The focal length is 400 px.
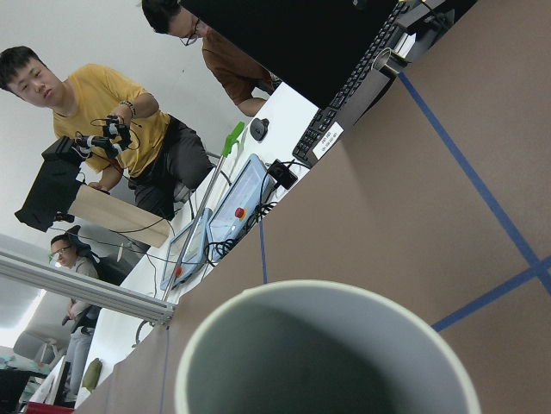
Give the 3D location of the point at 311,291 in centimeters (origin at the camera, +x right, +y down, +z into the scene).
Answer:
(1.5, 3.6, 16.7)

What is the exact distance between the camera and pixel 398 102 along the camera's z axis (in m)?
0.639

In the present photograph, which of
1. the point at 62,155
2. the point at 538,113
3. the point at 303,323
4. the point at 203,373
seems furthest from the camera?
the point at 62,155

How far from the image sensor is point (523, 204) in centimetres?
40.6

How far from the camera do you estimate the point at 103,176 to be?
1.959 metres

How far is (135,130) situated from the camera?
1.932 meters

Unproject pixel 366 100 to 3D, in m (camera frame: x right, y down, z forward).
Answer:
(0.179, -0.208, 0.786)

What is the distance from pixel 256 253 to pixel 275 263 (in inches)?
3.40

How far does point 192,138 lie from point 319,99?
128.4cm

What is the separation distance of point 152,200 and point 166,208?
79 millimetres

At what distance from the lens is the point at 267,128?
131.6cm

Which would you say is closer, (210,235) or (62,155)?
(210,235)

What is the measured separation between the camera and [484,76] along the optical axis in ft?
1.701

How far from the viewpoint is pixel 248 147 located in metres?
1.384

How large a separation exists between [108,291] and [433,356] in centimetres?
93.2

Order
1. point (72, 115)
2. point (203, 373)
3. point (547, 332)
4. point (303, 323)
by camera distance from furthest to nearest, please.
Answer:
point (72, 115)
point (547, 332)
point (303, 323)
point (203, 373)

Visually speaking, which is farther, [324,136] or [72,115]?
[72,115]

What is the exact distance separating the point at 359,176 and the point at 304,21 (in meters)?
0.279

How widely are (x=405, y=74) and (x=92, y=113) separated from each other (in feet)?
5.283

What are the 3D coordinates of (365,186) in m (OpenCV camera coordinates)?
(0.140, -0.029, 0.622)

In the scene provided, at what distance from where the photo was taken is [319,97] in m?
0.748

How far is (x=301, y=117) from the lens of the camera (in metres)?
1.144

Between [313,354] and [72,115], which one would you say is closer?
[313,354]
